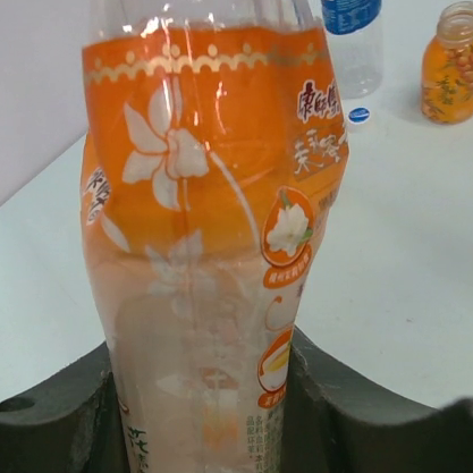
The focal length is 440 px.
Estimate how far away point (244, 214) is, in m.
0.073
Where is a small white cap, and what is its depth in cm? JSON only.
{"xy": [361, 117], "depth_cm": 53.3}
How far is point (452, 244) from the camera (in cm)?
43.6
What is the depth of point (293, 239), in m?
0.078
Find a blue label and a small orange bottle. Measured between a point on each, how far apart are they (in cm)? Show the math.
Blue label: at (351, 11), depth ≈ 47.3 cm
Small orange bottle: at (456, 57), depth ≈ 43.9 cm
Gap in the image plane ≈ 11.5 cm
Depth gap = 47.3 - 43.9 = 3.4 cm
Straight-line distance = sqrt(gap in the image plane^2 + depth gap^2) = sqrt(11.5^2 + 3.4^2) = 12.0 cm
